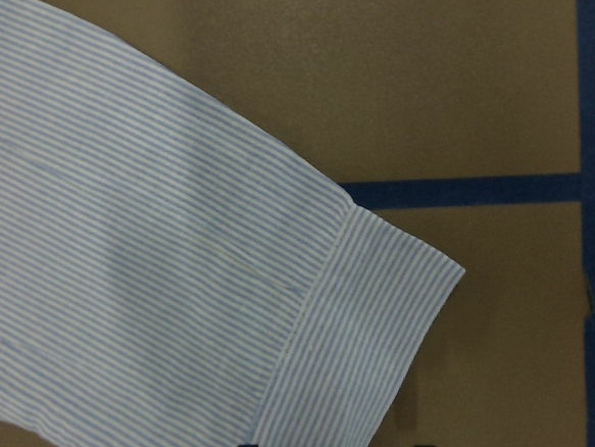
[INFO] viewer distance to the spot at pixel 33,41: 6.6 inches
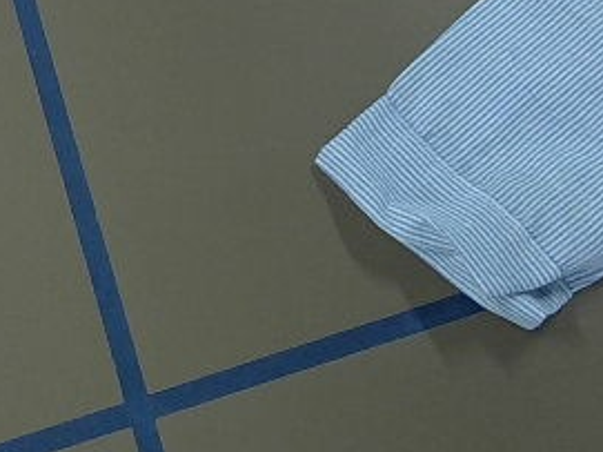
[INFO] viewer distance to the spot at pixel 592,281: 17.5 inches
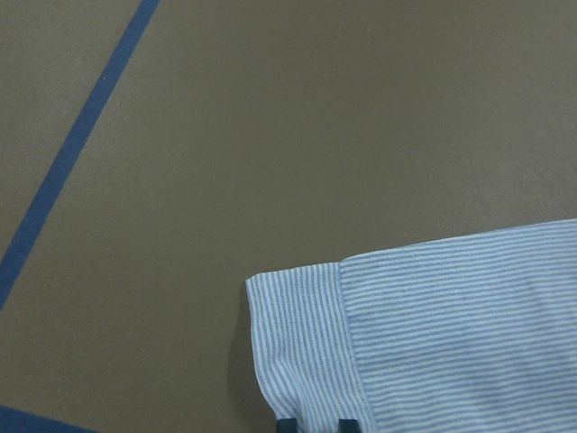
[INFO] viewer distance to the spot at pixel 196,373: 6.8 inches
